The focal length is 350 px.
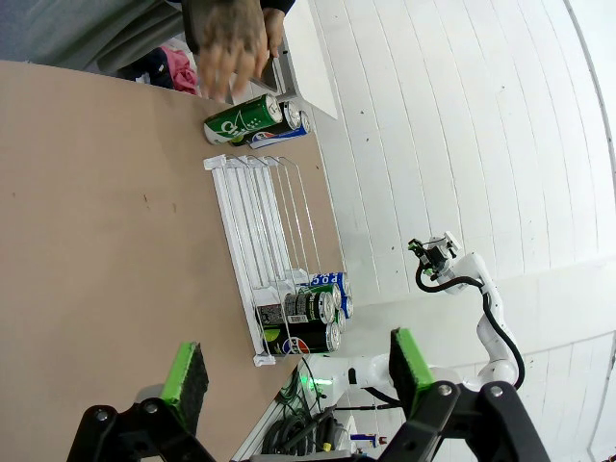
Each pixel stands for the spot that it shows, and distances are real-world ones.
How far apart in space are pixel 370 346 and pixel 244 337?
1834 millimetres

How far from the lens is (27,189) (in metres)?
0.260

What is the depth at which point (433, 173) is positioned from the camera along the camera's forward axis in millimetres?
2007

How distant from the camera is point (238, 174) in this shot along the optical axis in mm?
648

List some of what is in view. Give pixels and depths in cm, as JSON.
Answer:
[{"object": "rack", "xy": [261, 242], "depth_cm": 69.1}]

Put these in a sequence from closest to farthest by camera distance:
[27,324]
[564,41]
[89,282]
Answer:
1. [27,324]
2. [89,282]
3. [564,41]

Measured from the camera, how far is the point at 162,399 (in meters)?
0.095

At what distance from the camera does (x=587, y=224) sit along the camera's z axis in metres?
1.743

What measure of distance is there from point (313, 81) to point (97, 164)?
1.172m

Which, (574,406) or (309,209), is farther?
(574,406)

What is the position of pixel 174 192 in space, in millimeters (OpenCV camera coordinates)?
(-190, -60, 479)

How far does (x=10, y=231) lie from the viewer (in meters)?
0.237

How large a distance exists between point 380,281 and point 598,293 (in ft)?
5.132

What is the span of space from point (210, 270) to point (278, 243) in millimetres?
257

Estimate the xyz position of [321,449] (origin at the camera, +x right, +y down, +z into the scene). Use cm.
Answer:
(6.0, 78.7, 111.1)

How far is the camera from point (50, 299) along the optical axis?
271mm

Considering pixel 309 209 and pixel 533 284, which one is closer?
pixel 309 209

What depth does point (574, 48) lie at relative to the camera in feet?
5.122
